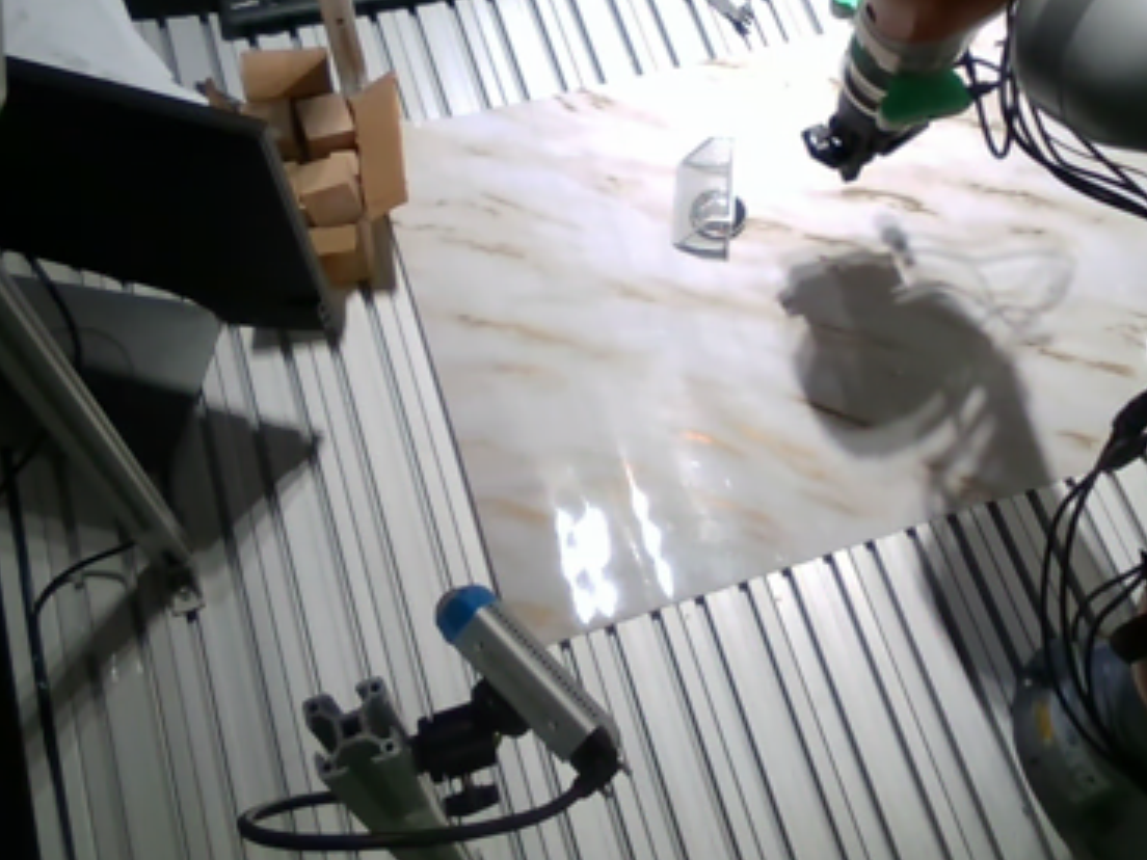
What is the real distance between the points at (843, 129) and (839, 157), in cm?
6.3
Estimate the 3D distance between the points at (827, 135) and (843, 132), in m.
0.02
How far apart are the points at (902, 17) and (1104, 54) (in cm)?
24.2
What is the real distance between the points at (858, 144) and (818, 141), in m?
0.04
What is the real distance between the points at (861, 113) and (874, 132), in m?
0.03
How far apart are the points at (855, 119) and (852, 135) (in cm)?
4.3
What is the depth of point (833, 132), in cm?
130.8
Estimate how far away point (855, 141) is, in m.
1.32
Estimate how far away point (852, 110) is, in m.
1.27
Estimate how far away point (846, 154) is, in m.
1.36
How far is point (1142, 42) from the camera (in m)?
0.87
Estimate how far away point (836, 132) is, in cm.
130.4
